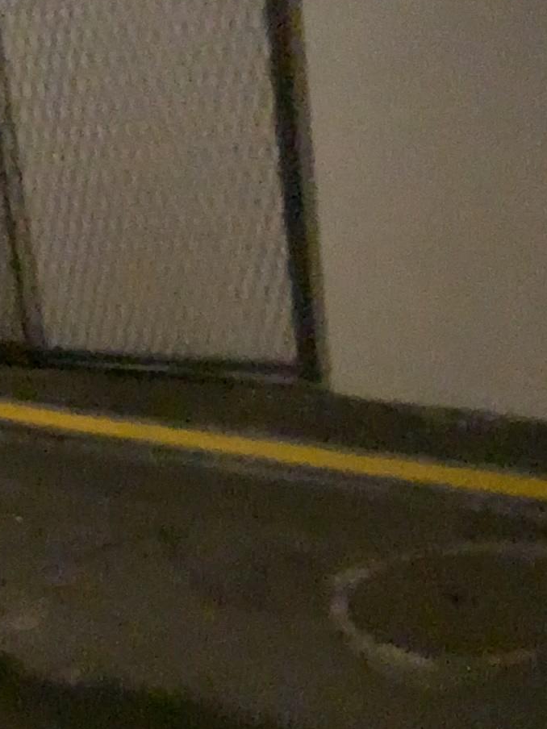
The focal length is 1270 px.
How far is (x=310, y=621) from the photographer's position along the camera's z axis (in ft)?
10.9

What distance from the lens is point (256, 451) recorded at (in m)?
4.65

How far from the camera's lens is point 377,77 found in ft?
15.9

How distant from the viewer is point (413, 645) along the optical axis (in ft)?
10.3

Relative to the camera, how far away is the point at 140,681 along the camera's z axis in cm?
307

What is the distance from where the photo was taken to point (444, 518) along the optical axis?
3928mm

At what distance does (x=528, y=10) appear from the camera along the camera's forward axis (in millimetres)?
4431

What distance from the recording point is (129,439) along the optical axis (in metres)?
4.90

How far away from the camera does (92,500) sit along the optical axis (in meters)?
4.33
